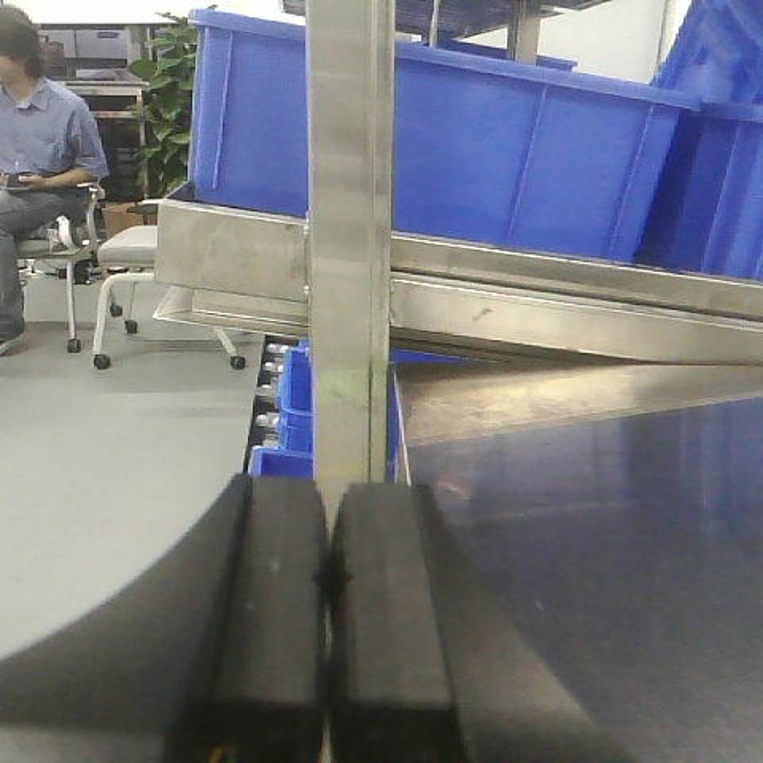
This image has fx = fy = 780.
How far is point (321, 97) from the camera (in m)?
0.57
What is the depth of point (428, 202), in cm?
76.1
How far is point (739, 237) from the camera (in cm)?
69.6
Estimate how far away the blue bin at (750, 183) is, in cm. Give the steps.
Real span ~ 14.3 cm
Endpoints: (738, 275), (761, 107)
Span in the image = sqrt((761 - 738)**2 + (275 - 107)**2) = 170 px
Depth = focal length * real span / span in the image = 780 * 14.3 / 170 = 65.6 cm
